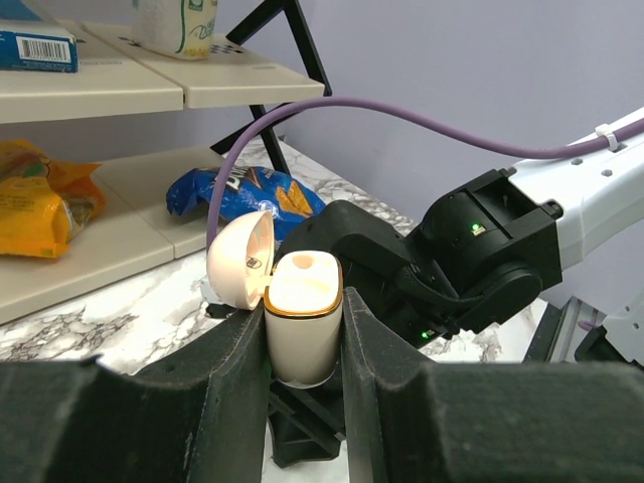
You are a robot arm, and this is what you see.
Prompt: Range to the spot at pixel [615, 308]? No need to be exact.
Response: 69 centimetres

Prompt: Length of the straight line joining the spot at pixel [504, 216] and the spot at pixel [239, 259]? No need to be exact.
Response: 19 centimetres

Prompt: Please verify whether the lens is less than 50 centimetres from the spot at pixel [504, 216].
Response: Yes

